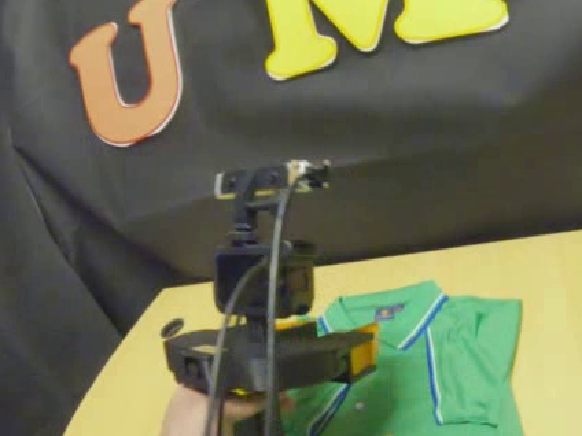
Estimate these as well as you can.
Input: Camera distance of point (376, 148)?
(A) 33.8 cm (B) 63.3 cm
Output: (B)
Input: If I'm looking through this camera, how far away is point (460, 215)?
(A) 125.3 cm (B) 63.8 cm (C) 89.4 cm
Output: (B)
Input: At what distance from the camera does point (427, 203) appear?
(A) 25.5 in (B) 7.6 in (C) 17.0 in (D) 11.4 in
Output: (A)
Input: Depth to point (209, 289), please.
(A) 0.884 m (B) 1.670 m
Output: (A)
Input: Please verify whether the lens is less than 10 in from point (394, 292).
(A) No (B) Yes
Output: (A)
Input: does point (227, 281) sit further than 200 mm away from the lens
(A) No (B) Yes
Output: (B)
